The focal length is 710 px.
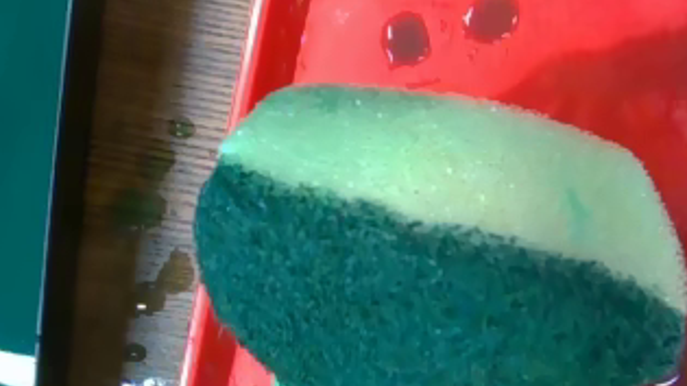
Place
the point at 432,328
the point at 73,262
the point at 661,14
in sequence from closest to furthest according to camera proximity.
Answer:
1. the point at 432,328
2. the point at 661,14
3. the point at 73,262

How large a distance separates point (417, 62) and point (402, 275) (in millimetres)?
142

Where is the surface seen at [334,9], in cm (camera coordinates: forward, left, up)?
(19.9, 0.2, 5.1)

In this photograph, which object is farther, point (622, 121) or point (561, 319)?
point (622, 121)

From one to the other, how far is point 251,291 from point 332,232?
0.037ft

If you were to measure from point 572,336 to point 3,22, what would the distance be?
18.7cm

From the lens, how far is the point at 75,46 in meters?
0.190

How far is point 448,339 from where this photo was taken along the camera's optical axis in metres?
0.070

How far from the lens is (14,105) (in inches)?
8.20

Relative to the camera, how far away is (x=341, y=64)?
0.203 meters

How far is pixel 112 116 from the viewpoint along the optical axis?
0.211 metres

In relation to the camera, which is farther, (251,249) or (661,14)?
(661,14)

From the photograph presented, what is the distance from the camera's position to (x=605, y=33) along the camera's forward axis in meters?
0.198

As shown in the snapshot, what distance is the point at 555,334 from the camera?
2.76 inches

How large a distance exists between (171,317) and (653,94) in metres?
0.162

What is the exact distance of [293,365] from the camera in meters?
0.074

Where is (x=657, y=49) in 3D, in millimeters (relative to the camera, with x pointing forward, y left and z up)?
(199, -90, 41)

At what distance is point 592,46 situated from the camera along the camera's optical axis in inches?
7.84

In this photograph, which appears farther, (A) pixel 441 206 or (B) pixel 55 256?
(B) pixel 55 256

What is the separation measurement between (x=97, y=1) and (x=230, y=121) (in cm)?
5.0

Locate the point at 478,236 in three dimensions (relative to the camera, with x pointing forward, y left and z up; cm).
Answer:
(6.9, -1.3, -0.4)

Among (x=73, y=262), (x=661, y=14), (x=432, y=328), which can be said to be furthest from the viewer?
(x=73, y=262)
